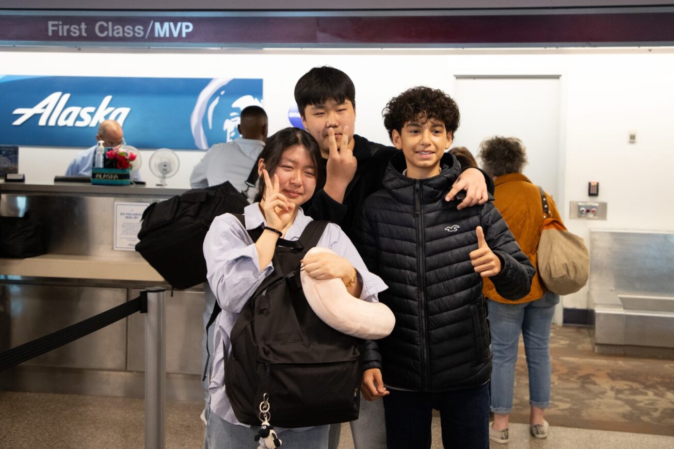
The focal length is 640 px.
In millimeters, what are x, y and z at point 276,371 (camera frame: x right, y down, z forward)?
(-143, 348, 1511)

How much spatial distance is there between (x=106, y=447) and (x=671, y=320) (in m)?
5.03

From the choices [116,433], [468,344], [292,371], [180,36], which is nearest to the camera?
[292,371]

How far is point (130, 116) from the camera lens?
285 inches

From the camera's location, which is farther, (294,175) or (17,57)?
(17,57)

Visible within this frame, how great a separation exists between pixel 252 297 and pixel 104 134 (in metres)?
4.81

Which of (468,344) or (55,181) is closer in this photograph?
(468,344)

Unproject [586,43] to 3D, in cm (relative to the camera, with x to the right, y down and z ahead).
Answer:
(114, -83, 292)

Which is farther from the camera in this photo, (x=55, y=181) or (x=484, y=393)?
(x=55, y=181)

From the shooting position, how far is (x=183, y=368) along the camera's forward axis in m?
4.21

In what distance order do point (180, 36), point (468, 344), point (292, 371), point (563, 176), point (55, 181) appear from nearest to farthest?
point (292, 371)
point (468, 344)
point (180, 36)
point (55, 181)
point (563, 176)

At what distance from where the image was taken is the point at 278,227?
5.26 feet

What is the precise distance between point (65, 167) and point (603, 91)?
6032 millimetres

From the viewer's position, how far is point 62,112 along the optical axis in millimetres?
7324

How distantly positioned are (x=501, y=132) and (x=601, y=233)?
1.51 metres

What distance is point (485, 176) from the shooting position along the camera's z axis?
204 cm

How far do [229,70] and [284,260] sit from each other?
5.95m

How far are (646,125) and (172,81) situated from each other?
5.17 metres

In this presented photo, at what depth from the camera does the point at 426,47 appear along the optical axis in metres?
3.08

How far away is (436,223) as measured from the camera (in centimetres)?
192

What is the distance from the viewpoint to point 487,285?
3.61m

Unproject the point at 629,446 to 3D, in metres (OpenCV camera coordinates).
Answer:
(1.68, 1.27, 3.66)

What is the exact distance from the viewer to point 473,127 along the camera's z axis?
711cm
